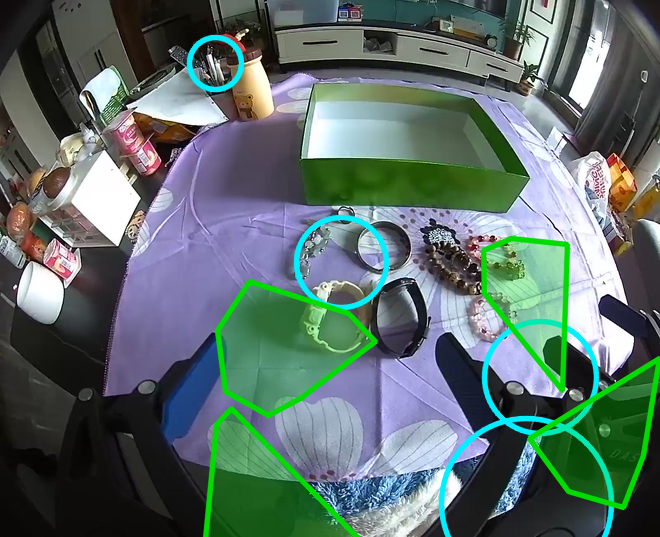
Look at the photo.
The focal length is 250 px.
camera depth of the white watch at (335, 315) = 239 mm
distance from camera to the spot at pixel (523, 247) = 265 mm
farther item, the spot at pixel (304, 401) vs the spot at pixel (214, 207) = The spot at pixel (214, 207)
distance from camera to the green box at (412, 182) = 256 mm
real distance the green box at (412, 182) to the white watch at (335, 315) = 162 mm
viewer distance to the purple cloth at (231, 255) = 272 mm
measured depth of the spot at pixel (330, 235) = 280 mm
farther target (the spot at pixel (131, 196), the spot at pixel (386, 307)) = The spot at pixel (131, 196)
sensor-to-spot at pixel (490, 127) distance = 291 mm
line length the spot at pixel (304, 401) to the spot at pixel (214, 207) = 259 mm
